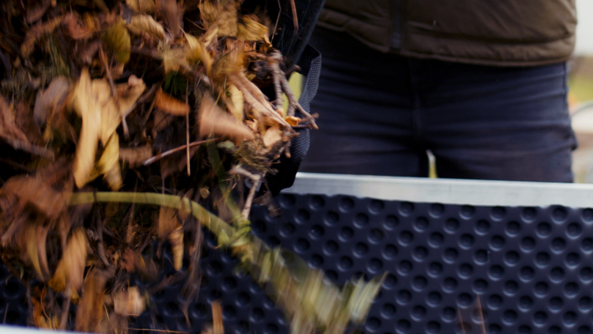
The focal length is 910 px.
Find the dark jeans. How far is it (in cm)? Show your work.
Location: (437, 117)
Edge pixels: (314, 104), (572, 131)
Apparent size = √((572 - 314)² + (131 - 104)²) = 259 px
Actual size ≈ 36.3 cm
Distance = focal length · actual size / apparent size = 910 · 36.3 / 259 = 127.5 cm
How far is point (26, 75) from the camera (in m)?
0.783
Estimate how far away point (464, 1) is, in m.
1.220
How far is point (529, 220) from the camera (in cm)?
91.2
